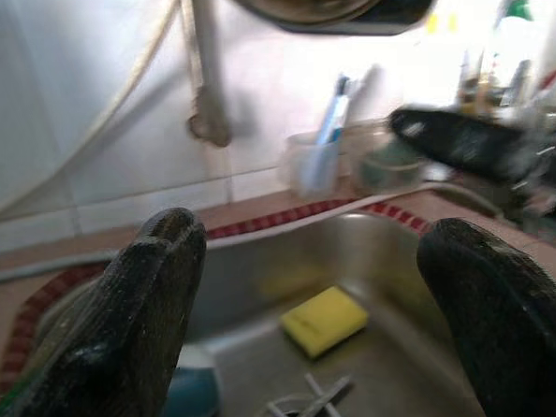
Estimate the camera's range to the sponge located at (324, 319). Give it in cm.
48.6 cm

How far into the scene is the spot at (153, 376), counting from the camera? Give it in cm.
7.0 cm

What is the range offset of the spot at (380, 56) behind the spot at (262, 389)? Give it in cm.
11.5 cm

